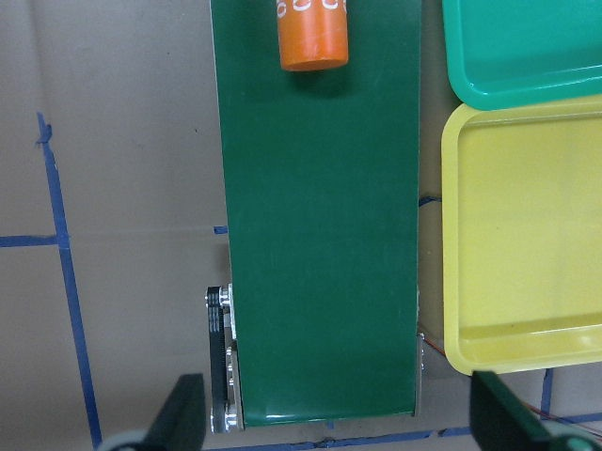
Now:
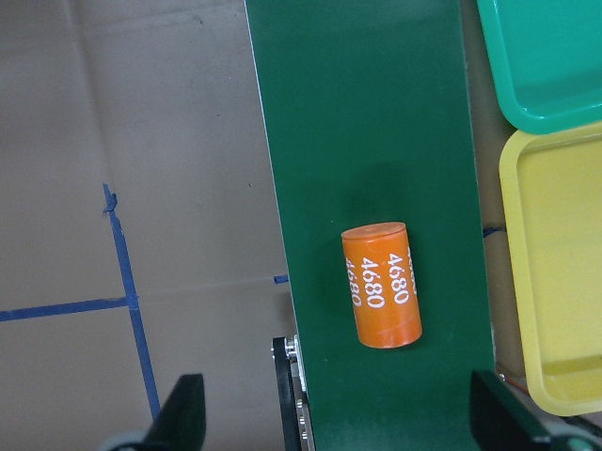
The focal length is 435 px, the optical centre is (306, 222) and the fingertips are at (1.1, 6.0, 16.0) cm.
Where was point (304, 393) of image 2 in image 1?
[234, 340]
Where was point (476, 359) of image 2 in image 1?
[401, 320]
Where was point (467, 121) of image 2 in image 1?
[416, 88]
